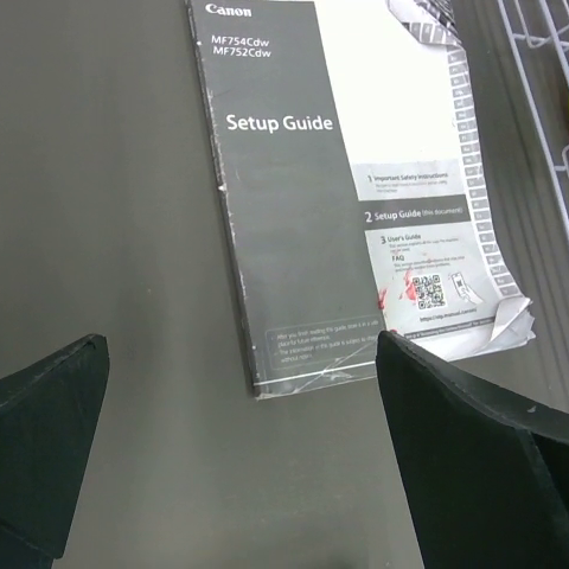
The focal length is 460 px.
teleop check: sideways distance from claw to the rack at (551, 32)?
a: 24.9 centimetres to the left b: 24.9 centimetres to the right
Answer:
b: 24.9 centimetres to the right
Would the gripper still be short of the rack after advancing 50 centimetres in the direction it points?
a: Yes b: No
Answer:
b: No
